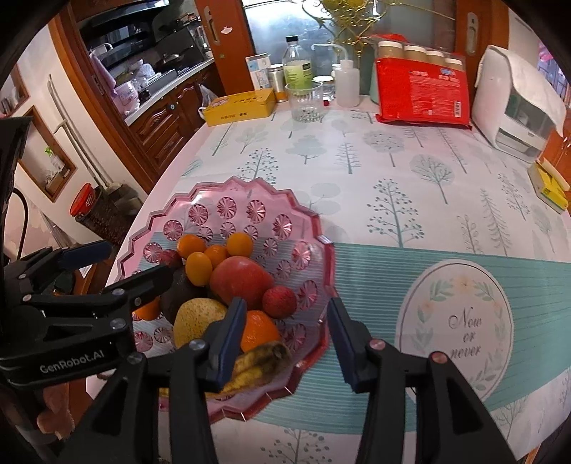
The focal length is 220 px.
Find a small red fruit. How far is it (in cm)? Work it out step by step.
Location: (279, 302)
Edge pixels: (262, 302), (297, 302)
Size in the image = 297 - 262 = 35 px
Actual size ≈ 3.2 cm
Distance = focal length · actual size / size in the image = 220 · 3.2 / 35 = 20.1 cm
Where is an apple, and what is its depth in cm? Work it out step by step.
Location: (241, 282)
Edge pixels: (217, 267), (262, 297)
Size in the image = √((262 - 217)² + (297 - 267)²) = 54 px
Actual size ≈ 5.3 cm
Distance = focal length · actual size / size in the image = 220 · 5.3 / 54 = 21.6 cm
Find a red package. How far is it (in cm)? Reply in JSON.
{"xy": [423, 91], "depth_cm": 31.6}
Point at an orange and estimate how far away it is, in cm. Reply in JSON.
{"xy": [258, 329], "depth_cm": 17.1}
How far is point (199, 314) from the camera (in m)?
0.171
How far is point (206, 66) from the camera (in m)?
1.315
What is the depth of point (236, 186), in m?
0.262
